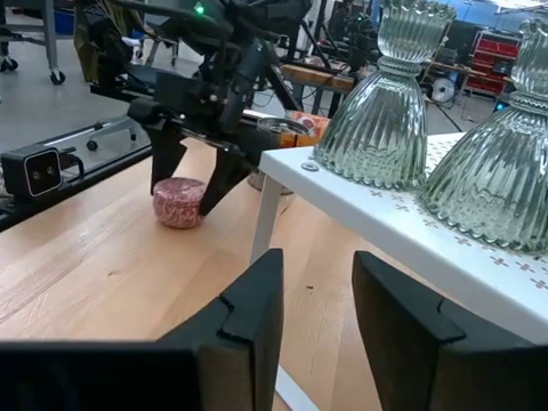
<question>Judging by depth only, is the spot at x=251, y=351 nearer to the viewer than the spot at x=89, y=316? True or false?</question>
<answer>true</answer>
<question>Where along the depth axis is the spot at x=127, y=82, counting from the camera?</question>
<answer>33 inches</answer>
<question>camera to the spot at x=285, y=369 distance pls</question>
<answer>11 inches</answer>
<question>Find the depth of the spot at x=492, y=179.</question>
<answer>6 inches</answer>
<question>Measure the spot at x=89, y=316 to the spot at x=251, y=351, straight line.</question>
<answer>11 inches</answer>
